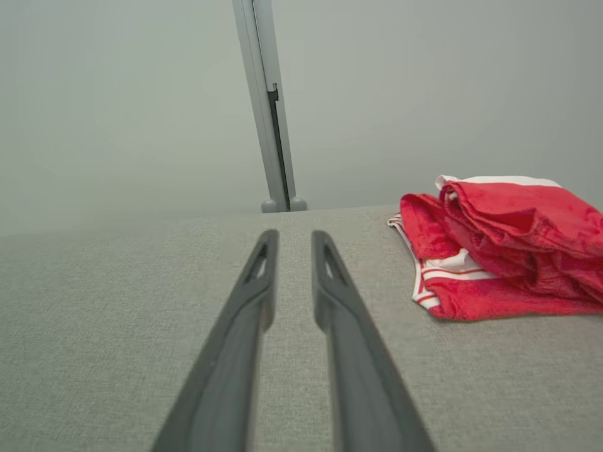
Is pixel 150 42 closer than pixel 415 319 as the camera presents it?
No

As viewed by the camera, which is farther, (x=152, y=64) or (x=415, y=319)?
(x=152, y=64)

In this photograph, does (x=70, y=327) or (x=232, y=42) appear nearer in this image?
(x=70, y=327)

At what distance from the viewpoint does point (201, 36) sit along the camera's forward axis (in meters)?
0.581

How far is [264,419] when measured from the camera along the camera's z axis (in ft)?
0.663

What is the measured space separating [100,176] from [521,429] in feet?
2.947

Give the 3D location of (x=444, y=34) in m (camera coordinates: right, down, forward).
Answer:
(0.258, -0.346, 0.546)

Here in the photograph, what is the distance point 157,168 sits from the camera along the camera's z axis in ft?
2.422

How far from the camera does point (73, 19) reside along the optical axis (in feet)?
1.898

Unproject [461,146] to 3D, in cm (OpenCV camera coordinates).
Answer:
(33.9, -16.9, 65.2)

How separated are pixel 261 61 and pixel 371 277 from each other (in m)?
0.504

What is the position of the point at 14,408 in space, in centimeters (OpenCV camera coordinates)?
(-22.1, 14.1, 22.5)

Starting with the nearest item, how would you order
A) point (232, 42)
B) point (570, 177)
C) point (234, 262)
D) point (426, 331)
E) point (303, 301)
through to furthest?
point (426, 331)
point (303, 301)
point (234, 262)
point (232, 42)
point (570, 177)

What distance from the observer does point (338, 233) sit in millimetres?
384

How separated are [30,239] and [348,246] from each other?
520 millimetres

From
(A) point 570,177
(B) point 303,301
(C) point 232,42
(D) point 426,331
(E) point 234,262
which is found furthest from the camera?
(A) point 570,177

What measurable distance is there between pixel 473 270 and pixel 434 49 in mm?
470

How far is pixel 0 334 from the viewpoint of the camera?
29.0 cm

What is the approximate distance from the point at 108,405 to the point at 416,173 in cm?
66.8

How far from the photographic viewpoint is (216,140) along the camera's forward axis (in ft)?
2.262

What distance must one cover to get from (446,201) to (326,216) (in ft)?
0.530

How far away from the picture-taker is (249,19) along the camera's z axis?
1.844 ft

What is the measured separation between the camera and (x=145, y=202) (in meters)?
0.794
